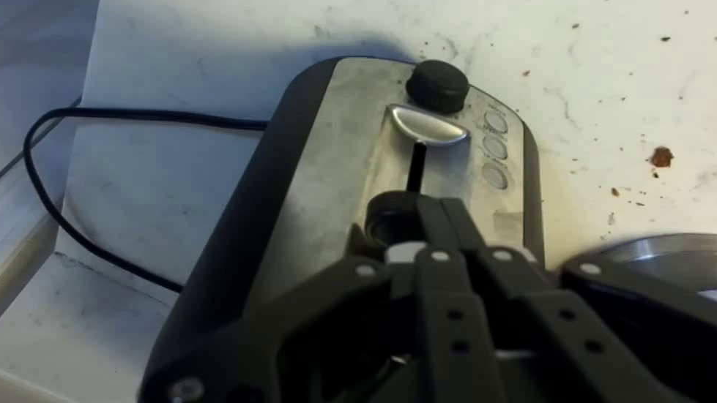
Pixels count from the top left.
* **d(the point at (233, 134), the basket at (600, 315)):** no basket visible
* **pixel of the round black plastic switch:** (439, 87)
